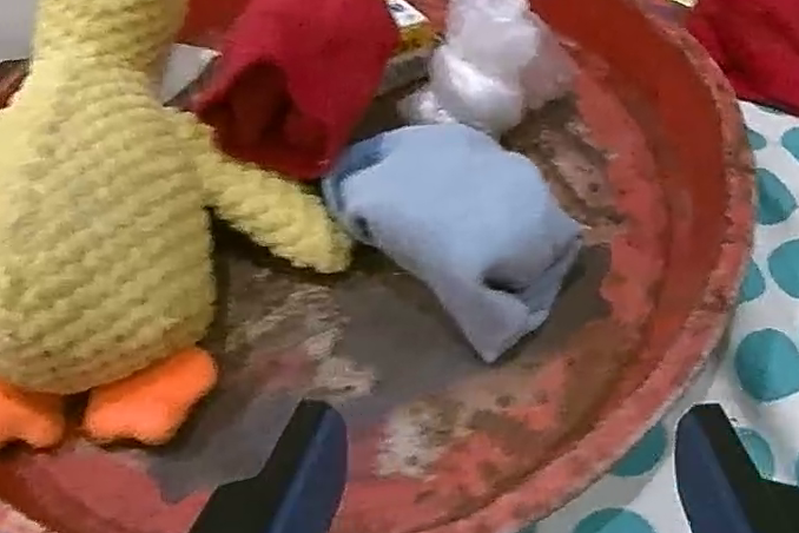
On the image's horizontal axis, does the red sock seen at (766, 15) fall left or right of the red tray seen at (464, 447)? -> Right
Hey, quick question: would the light blue cloth seen at (459, 212) be narrow enough for the gripper if the fingers open to 110 millimeters? -> Yep
In the frame, is the red sock seen at (766, 15) to the right or to the left of the yellow plush duck seen at (79, 197)? -> Right
Going by the photo, to move the red sock seen at (766, 15) to where the light blue cloth seen at (459, 212) is, would you go right or left? -> Left
Toward the red sock seen at (766, 15): does the red tray seen at (464, 447) go closer to the camera or farther from the camera? -> Farther
Suppose the red sock seen at (766, 15) doesn't move. Would the yellow plush duck seen at (79, 197) have to travel farther from the camera or closer to the camera to reach it? -> Farther
I need the image direction: is the red tray seen at (464, 447) up or down from the light blue cloth seen at (459, 212) in this shot? -> Down
